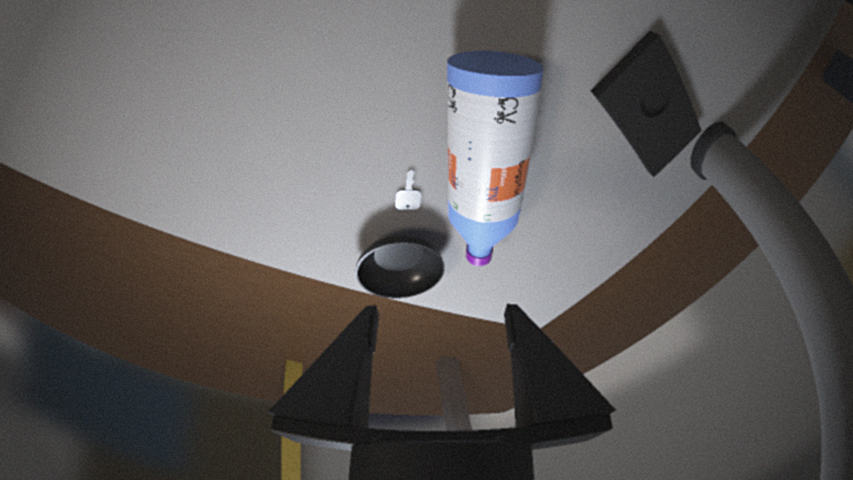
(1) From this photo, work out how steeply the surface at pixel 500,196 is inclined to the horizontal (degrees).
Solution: 2°
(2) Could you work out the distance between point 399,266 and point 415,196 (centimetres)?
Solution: 11.3 cm
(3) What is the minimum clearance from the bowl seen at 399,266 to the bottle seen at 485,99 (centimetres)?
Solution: 2.6 cm
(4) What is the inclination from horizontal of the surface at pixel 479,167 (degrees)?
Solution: 30°
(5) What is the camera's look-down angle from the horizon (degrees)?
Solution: 43°
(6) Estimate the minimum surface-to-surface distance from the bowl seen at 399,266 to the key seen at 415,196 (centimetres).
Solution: 2.9 cm
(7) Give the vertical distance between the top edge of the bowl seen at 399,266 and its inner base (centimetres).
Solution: 2.8 cm
